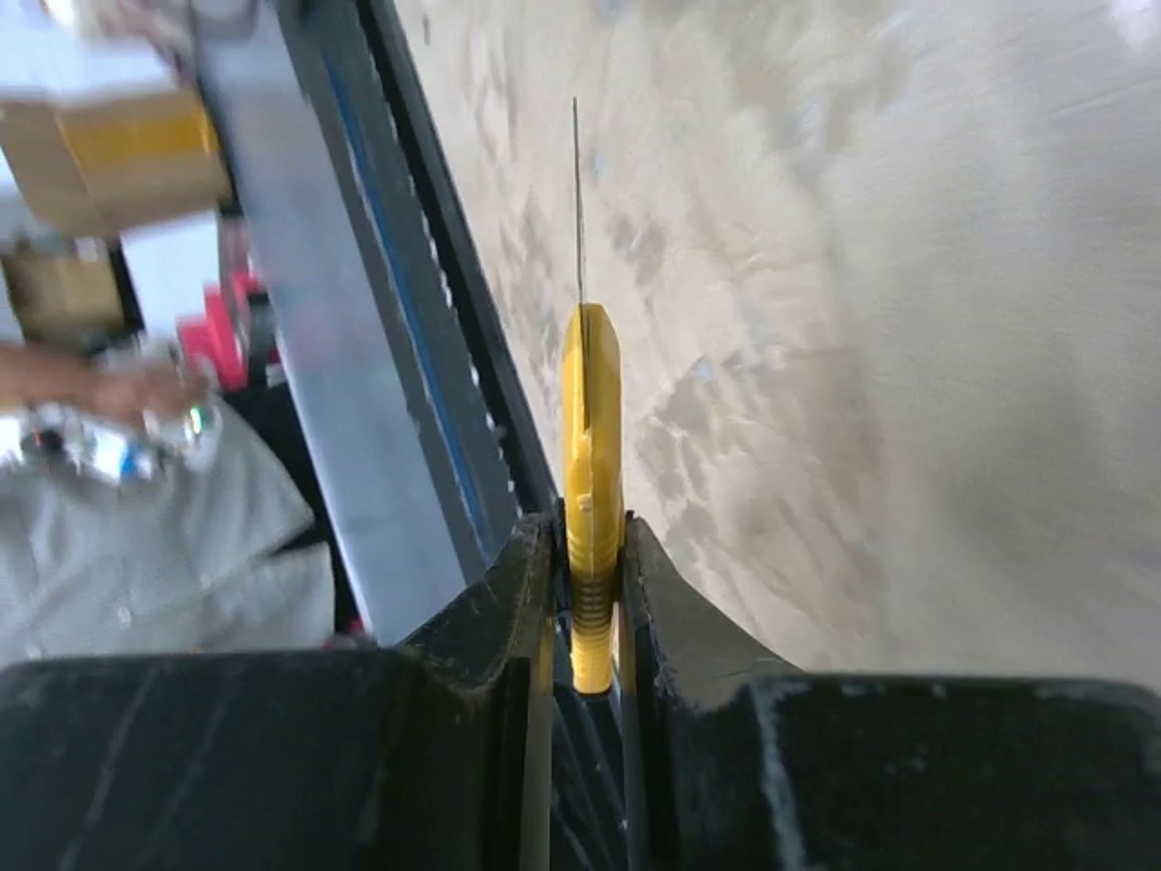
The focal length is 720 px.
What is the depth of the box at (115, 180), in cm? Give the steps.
Actual size ≈ 13.9 cm
Edge pixels: (111, 98), (119, 232)
Size in pixels = √((119 − 111)² + (232 − 98)²) = 134 px
Depth = focal length × actual size / size in pixels = 720 × 13.9 / 134 = 74.7 cm
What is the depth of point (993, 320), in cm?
13.2
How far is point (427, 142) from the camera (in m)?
0.346
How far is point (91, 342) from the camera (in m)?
2.045
